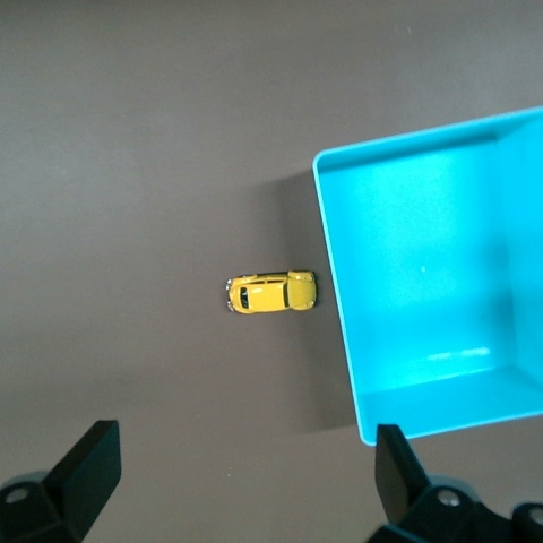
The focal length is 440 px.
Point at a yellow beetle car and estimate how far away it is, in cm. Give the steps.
Location: (272, 292)
Endpoints: (228, 295), (317, 289)
Span in the image = sqrt((317 - 228)^2 + (295 - 289)^2) = 89 px
Actual span ≈ 11.0 cm
Distance = focal length * actual span / span in the image = 440 * 11.0 / 89 = 54.4 cm
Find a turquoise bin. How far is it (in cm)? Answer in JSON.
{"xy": [447, 272], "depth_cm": 55.7}
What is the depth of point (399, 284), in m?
0.559
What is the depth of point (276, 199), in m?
0.539
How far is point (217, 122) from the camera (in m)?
0.522
